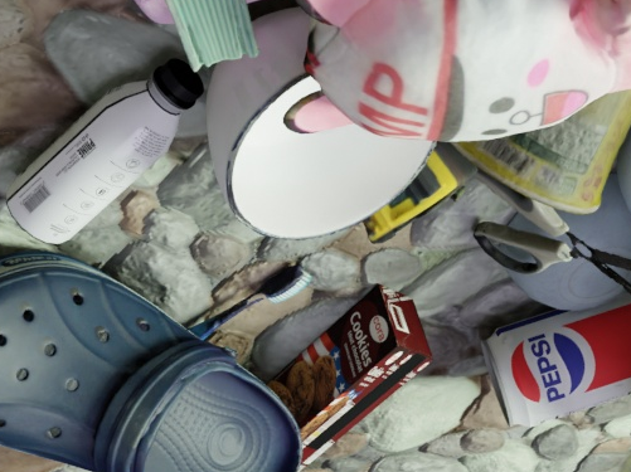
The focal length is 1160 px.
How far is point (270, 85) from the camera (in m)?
0.53
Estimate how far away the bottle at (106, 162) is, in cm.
57.4
